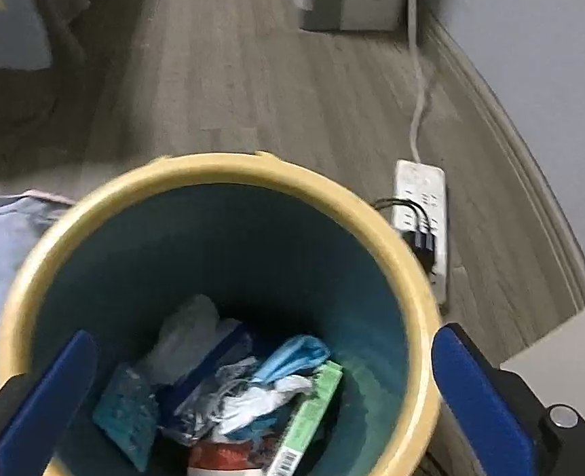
Q: I'd like the distance from the camera to the green barcode box seen at (303, 428).
A: 0.335 metres
Q: Depth reading at the grey wood floor seen at (201, 79)?
A: 0.743 metres
Q: Does the bin seen at (218, 364) or the power strip seen at (422, 214) sit farther from the camera?
A: the power strip
Q: Report the depth value at the teal packet seen at (127, 415).
A: 0.313 metres
Q: I want to know how far the green barcode box seen at (303, 428) is from the teal packet seen at (127, 415).
A: 0.151 metres
Q: Distance of point (49, 81) from the lens?
A: 0.651 metres
Q: I need to know: is point (473, 115) nearer the camera than point (36, 31) is? Reply YES or NO.
A: NO
